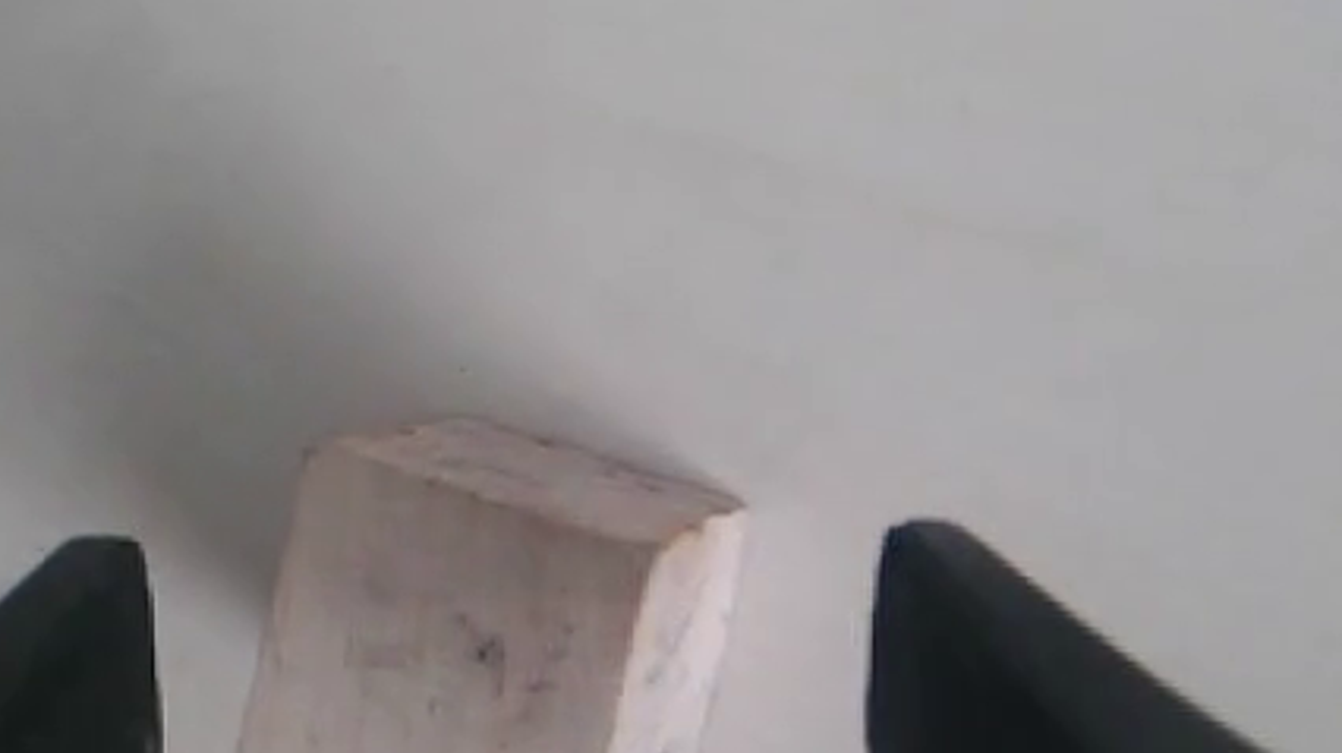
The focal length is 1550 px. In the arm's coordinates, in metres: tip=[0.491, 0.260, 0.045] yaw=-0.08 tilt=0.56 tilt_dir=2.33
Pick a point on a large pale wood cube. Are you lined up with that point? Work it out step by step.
Large pale wood cube: at (502, 603)
Where the gripper would land: (643, 569)
Gap right in the image ~ -0.014 m
Gap up in the image ~ -0.005 m
Image right, in the arm's axes = (cos(yaw), sin(yaw)) = (cos(-0.08), sin(-0.08)) = (0.997, -0.080)
Image up, in the arm's axes = (-sin(yaw), cos(yaw)) = (0.080, 0.997)
Move = gap right * image right + gap up * image up = -0.014 * (0.997, -0.080) + (-0.005) * (0.080, 0.997) = (-0.014, -0.004) m
New position = tip + move = (0.491, 0.260) + (-0.014, -0.004) = (0.477, 0.256) m
Length of the move = sqrt((-0.014)**2 + (-0.004)**2) = 0.015 m
Lined up (within 0.02 m)? 0.015 < 0.02, so yes
